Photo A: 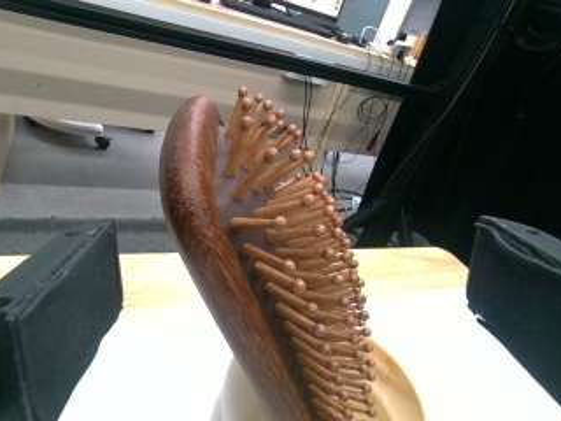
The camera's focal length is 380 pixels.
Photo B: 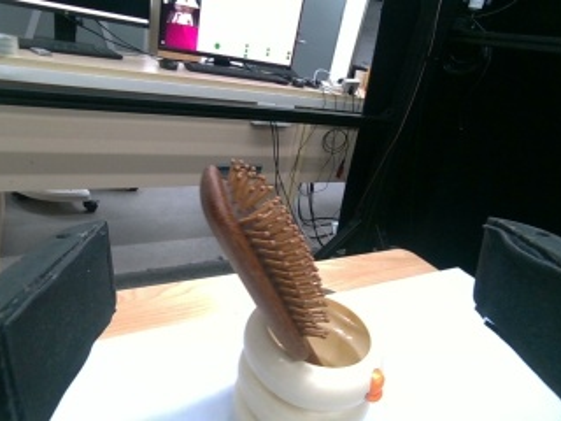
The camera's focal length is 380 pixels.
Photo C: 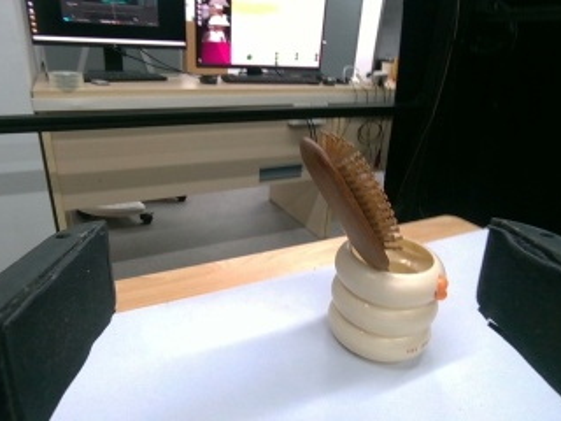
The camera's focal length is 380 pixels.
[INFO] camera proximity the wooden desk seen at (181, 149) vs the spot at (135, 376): spot at (135, 376)
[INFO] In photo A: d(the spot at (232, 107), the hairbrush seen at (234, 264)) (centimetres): 132.8
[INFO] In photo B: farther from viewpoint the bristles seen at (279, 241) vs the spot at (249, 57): spot at (249, 57)
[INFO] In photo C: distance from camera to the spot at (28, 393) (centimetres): 5.8
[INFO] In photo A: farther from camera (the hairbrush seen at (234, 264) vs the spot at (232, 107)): spot at (232, 107)
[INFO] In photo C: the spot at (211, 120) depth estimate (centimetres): 111.4
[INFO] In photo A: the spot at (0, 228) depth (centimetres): 111.5
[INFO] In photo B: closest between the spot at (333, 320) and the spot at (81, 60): spot at (333, 320)
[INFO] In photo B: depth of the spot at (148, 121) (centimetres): 129.0
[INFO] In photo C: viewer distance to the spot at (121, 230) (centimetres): 184.0
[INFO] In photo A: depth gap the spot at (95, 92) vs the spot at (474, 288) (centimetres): 104.3
